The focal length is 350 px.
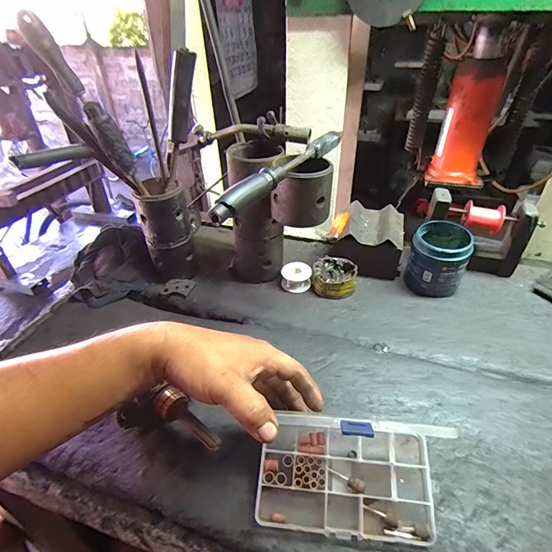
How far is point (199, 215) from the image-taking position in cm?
77.7

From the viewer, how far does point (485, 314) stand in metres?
0.569

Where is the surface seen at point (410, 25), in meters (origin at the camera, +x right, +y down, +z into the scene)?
(0.232, -0.430, 0.588)

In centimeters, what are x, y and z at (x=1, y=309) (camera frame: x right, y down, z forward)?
(-167.3, 20.6, 216.8)

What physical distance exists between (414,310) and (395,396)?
0.575ft

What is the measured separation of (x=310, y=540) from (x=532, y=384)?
359mm

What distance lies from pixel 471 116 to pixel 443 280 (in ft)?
1.386

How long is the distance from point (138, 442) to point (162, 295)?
0.861ft

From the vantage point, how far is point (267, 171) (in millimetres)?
434

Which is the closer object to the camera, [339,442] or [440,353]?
[339,442]

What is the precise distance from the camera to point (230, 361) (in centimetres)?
30.3

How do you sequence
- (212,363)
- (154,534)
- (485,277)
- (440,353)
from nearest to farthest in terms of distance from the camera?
(212,363)
(154,534)
(440,353)
(485,277)

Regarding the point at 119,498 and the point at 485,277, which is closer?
the point at 119,498

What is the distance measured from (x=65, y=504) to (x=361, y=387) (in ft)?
1.259

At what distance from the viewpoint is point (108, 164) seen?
20.58 inches

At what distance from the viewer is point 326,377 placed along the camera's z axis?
0.489m

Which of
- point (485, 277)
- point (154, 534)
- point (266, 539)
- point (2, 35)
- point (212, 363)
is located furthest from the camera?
point (2, 35)

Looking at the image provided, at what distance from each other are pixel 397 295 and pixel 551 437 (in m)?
0.282

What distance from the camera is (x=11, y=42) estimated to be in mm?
2080

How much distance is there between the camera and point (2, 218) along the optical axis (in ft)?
6.844

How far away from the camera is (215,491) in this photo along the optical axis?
38.1 cm

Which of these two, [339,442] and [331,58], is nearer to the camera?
[339,442]

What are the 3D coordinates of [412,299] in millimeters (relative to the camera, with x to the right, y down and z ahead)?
(241, 42, 609)
